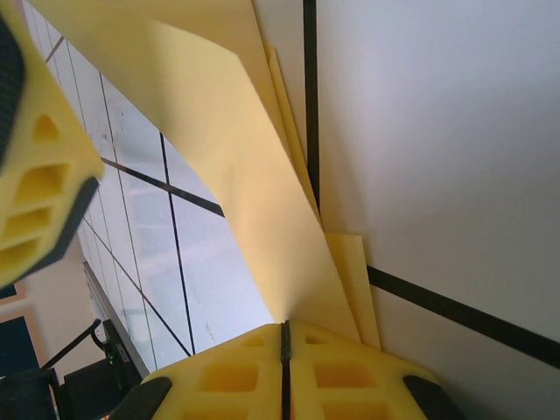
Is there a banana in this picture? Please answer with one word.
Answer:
No
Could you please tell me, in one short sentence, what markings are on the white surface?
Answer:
It has dark straight lines that cross each other like a grid.
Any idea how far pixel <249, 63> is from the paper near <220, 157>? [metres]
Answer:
roughly 0.030 metres
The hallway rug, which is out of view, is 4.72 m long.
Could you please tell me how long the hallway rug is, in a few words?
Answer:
4.72 m long
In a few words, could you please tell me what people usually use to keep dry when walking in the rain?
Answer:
An umbrella or raincoat
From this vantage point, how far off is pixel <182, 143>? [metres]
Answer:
roughly 0.116 metres
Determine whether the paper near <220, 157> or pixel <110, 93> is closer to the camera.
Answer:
the paper near <220, 157>
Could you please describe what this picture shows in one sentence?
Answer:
Yellow gripper fingers are close to some folded yellow paper on a white surface crossed by dark lines, with a black chair in the background.
